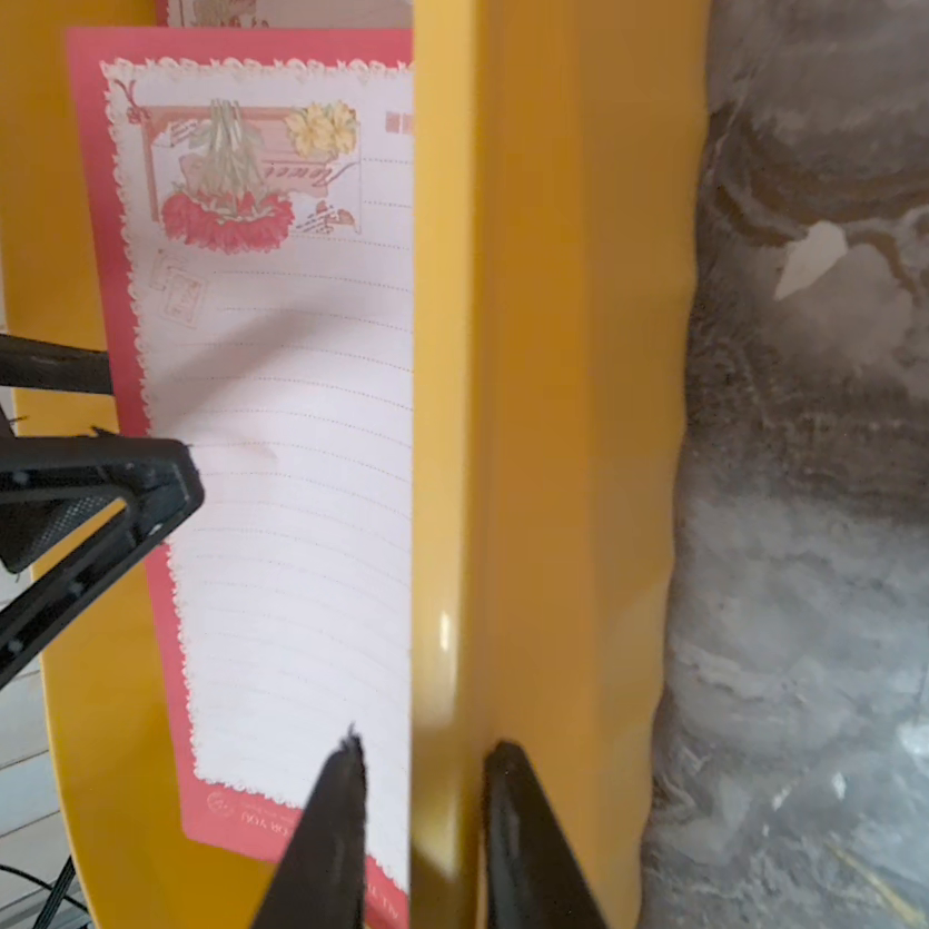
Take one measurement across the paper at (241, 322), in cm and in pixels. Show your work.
Real size ≈ 19.2 cm
Edges: (240, 32), (245, 853)
Size in pixels = √((245 − 240)² + (853 − 32)²) = 821 px
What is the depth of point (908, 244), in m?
0.104
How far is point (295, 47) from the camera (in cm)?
14.4
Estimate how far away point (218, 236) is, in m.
0.161
